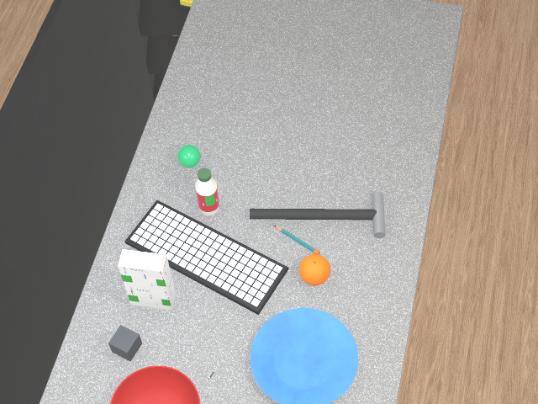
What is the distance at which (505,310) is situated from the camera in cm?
293.7

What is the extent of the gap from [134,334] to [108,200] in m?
1.034

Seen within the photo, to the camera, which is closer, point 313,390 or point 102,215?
point 313,390

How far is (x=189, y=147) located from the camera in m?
2.188

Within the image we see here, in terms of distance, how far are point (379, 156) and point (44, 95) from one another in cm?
83.7

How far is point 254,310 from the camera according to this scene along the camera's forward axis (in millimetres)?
2005

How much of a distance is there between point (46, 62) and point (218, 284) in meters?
0.709

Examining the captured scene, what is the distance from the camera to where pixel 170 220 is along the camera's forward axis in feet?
6.979

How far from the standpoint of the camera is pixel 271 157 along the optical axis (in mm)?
2235

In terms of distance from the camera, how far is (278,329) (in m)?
1.980

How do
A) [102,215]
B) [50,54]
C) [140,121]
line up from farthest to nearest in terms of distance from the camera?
[140,121] > [102,215] > [50,54]

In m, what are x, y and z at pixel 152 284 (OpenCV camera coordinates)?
(-0.244, 0.174, 1.928)

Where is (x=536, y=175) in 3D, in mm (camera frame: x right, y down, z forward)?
(934, -92, 3209)

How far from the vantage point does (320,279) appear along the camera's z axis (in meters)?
2.004

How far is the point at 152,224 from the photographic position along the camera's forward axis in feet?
6.962

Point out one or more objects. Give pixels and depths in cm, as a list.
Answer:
- pencil [298,241]: 209.8 cm
- plate [304,357]: 195.2 cm

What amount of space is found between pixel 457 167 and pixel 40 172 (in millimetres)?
1533

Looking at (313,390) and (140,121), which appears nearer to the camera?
(313,390)
